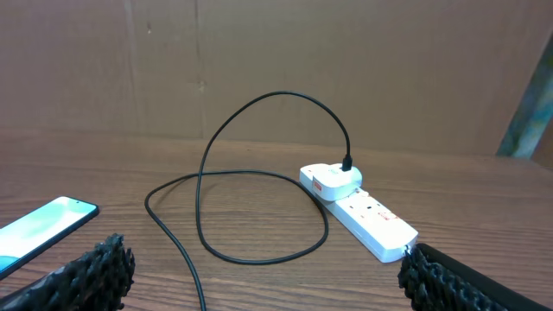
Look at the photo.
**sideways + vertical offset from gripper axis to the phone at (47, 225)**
28.8 centimetres left, then 15.6 centimetres down.

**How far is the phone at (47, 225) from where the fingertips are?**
Roughly 38.8 centimetres.

